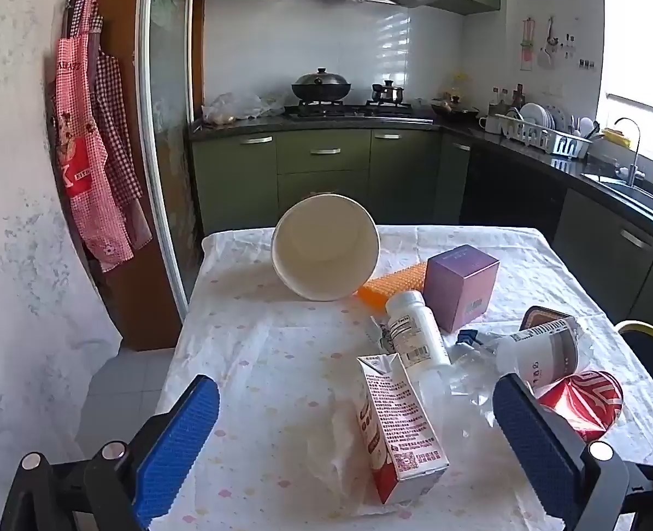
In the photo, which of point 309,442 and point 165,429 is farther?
point 309,442

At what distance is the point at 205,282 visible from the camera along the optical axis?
1.520 feet

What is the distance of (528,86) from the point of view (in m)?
1.467

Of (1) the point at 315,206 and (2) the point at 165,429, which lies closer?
(2) the point at 165,429

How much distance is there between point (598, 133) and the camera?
42.96 inches

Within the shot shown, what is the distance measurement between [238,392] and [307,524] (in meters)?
0.147

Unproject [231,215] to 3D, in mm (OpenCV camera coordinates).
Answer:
(-470, -251, 1609)

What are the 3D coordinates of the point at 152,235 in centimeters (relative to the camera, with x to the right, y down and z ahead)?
(-58.9, -10.8, 102.8)

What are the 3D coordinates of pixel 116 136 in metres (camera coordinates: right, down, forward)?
(-0.645, -0.401, 0.830)

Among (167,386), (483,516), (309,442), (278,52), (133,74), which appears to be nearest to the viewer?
(483,516)

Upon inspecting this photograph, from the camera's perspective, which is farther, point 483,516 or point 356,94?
point 356,94

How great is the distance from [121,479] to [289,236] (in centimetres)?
37.0

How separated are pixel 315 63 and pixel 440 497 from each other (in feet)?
6.831

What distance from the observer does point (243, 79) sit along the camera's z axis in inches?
67.53

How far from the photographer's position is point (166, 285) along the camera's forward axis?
3.701 feet

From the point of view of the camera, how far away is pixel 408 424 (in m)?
0.213

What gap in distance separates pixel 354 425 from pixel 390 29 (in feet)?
7.271

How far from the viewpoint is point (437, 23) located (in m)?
1.729

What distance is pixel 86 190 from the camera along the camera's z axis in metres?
0.810

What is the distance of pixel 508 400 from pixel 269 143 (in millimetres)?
1560

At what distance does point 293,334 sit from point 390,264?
204 millimetres

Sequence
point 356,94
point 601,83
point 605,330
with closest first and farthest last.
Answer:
1. point 605,330
2. point 601,83
3. point 356,94

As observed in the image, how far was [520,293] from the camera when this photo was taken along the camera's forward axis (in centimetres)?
43.7
